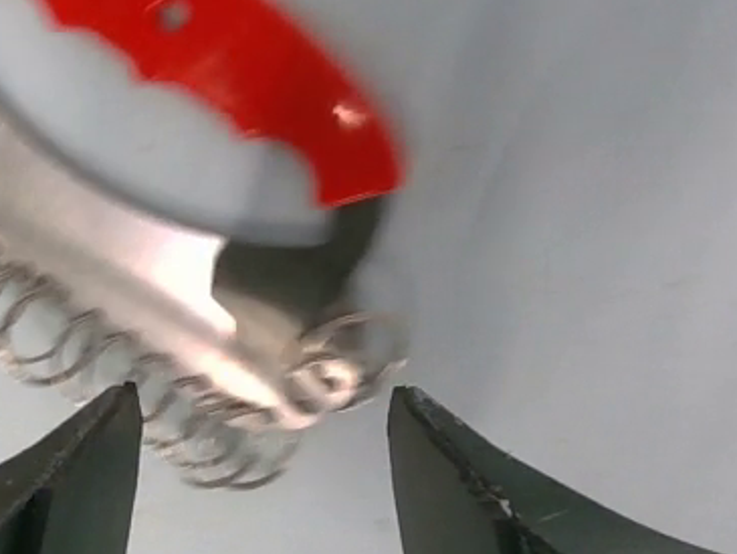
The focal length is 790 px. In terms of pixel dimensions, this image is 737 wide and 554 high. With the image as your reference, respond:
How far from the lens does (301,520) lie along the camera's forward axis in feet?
0.654

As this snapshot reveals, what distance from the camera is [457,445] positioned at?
0.110 metres

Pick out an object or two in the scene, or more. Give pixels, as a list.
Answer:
- keyring (49, 227)

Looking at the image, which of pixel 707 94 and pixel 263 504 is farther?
pixel 263 504

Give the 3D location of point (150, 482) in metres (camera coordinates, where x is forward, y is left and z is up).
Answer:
(0.200, 0.057, -0.054)

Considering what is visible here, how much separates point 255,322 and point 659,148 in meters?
0.093

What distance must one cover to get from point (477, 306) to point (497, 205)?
0.023m

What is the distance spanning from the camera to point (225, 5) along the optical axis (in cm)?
16.3

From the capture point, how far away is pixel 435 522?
10.8 centimetres

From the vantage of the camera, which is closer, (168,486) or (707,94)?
(707,94)

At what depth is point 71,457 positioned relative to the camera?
99 millimetres

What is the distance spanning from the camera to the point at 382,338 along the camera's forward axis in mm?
184

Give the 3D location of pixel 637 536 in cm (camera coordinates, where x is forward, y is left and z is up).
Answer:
(8.1, -2.7, -2.6)

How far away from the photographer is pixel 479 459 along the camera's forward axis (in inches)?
4.11

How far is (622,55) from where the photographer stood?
6.44 inches

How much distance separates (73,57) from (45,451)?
10.3cm

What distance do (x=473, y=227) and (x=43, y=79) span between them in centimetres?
10.2
